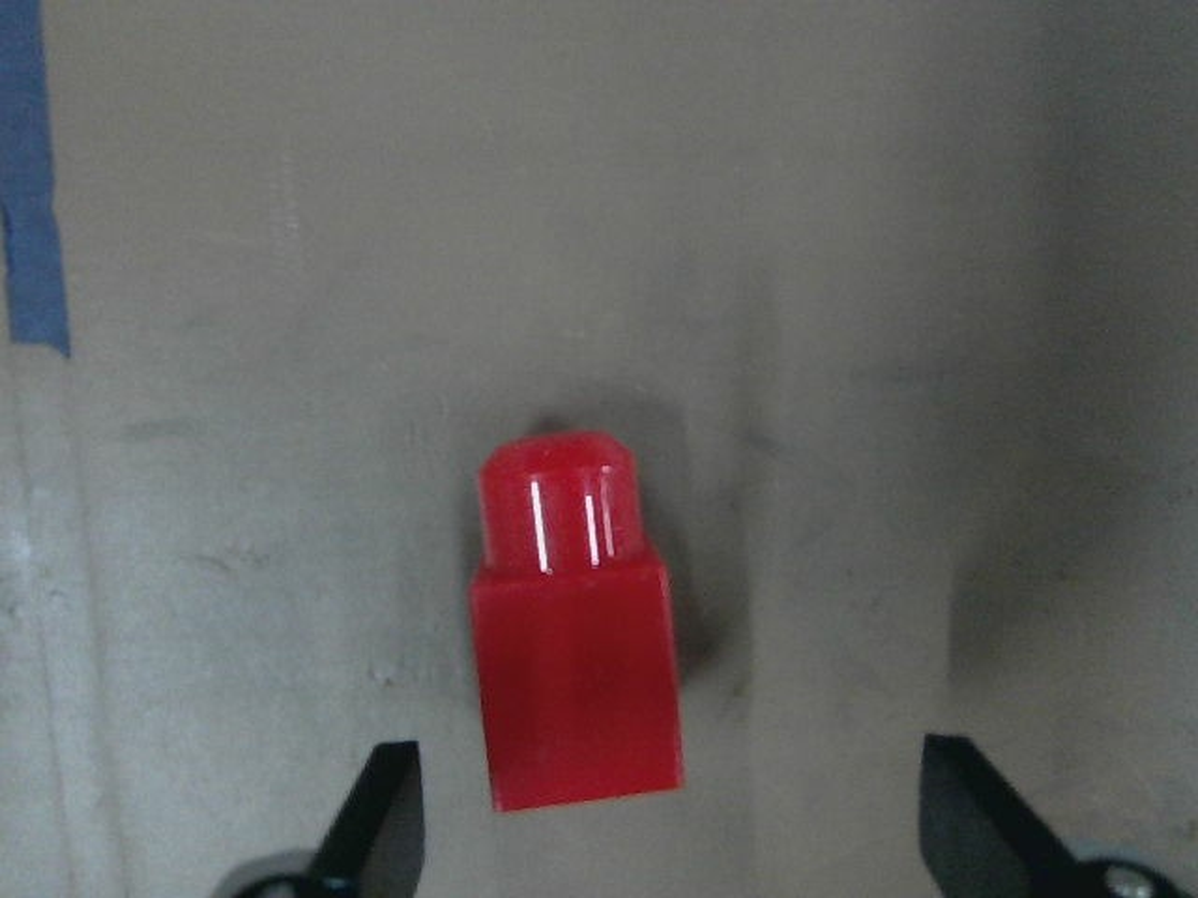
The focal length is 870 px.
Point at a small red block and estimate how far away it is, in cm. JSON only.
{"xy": [571, 588], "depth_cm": 13.5}
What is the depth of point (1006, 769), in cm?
17.6
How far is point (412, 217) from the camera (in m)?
0.153
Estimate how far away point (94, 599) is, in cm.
15.9
